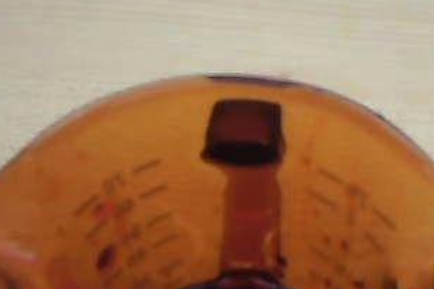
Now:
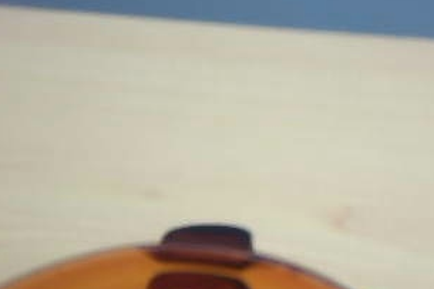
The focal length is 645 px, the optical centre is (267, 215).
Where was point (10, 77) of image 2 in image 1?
out of view
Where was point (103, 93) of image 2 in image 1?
out of view
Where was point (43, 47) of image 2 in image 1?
out of view
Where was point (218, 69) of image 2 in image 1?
out of view
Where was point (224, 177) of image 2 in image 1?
out of view
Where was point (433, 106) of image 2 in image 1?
out of view
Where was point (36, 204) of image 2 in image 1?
out of view
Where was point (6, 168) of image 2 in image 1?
out of view
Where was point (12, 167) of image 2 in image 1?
out of view
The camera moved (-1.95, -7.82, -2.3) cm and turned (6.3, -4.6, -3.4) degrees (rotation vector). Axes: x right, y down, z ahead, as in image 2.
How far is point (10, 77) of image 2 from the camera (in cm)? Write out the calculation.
Match in image 1: out of view, so can't triangulate
Depth by eye ≈ 41.5 cm
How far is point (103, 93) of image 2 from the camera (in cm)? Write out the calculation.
Match in image 1: out of view, so can't triangulate
Depth by eye ≈ 39.8 cm
